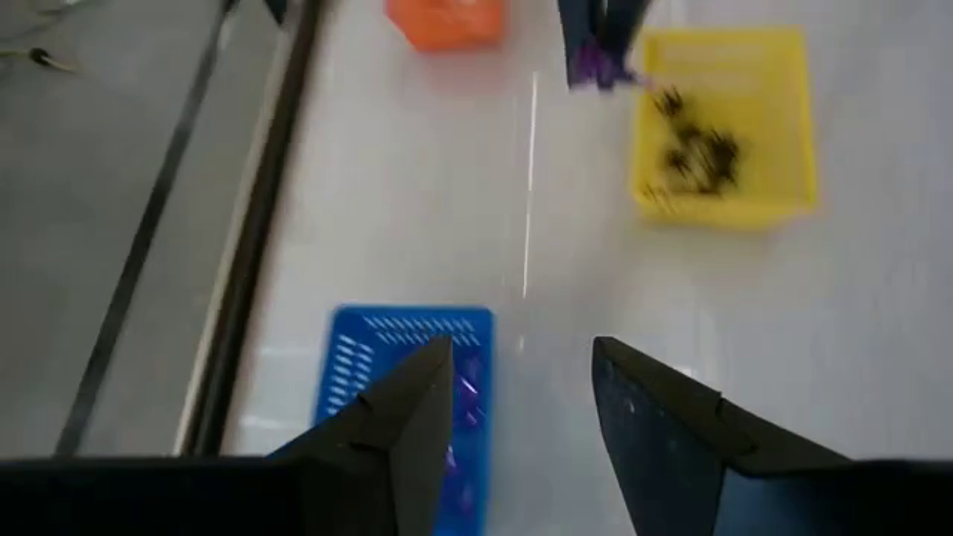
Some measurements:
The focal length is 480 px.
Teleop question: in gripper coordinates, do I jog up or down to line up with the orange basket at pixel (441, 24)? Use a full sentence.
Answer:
To aim directly at the orange basket at pixel (441, 24), the end effector must shift, in its own frame, up.
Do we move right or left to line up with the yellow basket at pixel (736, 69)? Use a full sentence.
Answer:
To reach the yellow basket at pixel (736, 69), the hand has to go right.
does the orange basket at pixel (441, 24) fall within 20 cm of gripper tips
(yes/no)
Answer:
no
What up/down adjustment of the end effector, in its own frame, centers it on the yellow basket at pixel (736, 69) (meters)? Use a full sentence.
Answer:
The up/down move of the end effector in its own frame that lines it up with the yellow basket at pixel (736, 69) is 0.078 m up.
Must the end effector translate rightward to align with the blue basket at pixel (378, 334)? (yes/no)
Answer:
no
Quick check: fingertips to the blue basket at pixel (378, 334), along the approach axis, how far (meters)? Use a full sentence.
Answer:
For the fingertips to be even with the blue basket at pixel (378, 334), the arm must advance 0.224 m.
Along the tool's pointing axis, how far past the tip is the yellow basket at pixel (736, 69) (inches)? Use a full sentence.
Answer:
Depth-wise, along the approach, the yellow basket at pixel (736, 69) lies in front of the fingers by 12.4 in.
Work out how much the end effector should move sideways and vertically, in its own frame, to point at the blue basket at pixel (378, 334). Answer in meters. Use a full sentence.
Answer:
The alignment correction needed for the blue basket at pixel (378, 334) in the tool frame is 0.086 m left and 0.109 m down.
